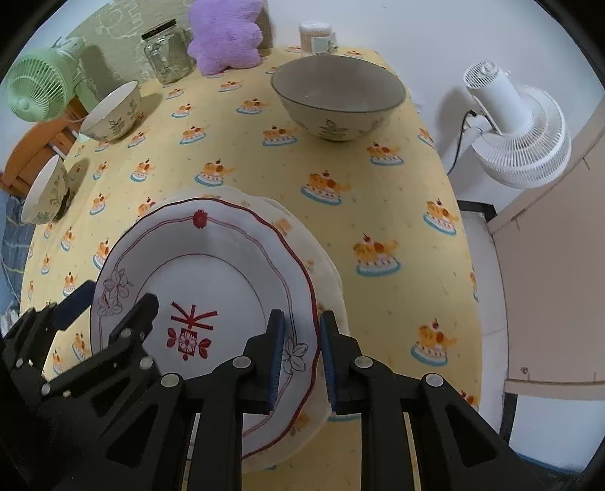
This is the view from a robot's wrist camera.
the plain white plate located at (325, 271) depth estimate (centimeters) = 13.2
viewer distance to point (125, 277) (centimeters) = 14.4
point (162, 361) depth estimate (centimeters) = 14.2
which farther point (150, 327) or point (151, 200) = point (151, 200)
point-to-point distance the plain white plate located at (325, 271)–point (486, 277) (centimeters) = 115.6
